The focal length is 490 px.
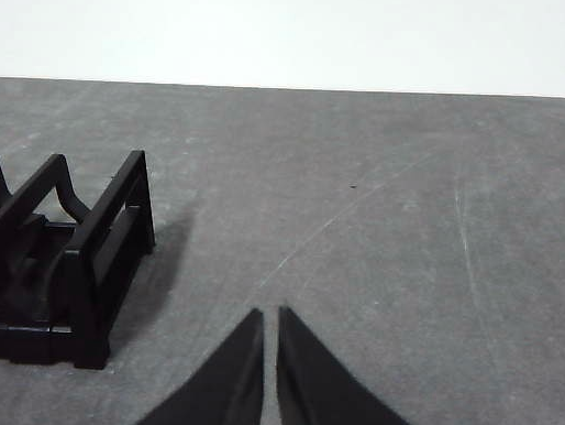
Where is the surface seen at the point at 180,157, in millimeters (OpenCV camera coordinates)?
(-105, -56, 509)

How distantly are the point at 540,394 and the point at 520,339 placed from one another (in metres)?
0.041

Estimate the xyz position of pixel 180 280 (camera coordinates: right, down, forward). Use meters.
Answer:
(-0.070, 0.047, 0.340)

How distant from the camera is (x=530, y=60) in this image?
0.702 metres

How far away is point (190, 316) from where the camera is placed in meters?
0.310

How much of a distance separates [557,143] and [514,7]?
214mm

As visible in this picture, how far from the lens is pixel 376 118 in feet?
2.066

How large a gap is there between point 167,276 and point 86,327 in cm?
8.9

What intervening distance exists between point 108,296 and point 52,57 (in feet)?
1.816

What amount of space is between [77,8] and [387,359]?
0.633 metres

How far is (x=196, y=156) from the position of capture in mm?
513

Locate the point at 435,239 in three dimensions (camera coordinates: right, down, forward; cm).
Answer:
(12.1, 2.1, 39.6)

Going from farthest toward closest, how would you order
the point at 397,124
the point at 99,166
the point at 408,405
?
the point at 397,124, the point at 99,166, the point at 408,405

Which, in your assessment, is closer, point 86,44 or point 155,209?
point 155,209

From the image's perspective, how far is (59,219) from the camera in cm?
39.8

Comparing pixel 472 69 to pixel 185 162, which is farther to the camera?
pixel 472 69

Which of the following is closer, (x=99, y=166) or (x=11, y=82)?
(x=99, y=166)

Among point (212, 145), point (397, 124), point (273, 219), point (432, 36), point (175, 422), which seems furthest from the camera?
point (432, 36)

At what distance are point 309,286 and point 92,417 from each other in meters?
0.155

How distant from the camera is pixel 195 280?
1.117 feet

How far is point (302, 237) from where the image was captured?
392 mm

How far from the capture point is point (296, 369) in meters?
0.090

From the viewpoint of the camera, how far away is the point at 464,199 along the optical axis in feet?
1.491
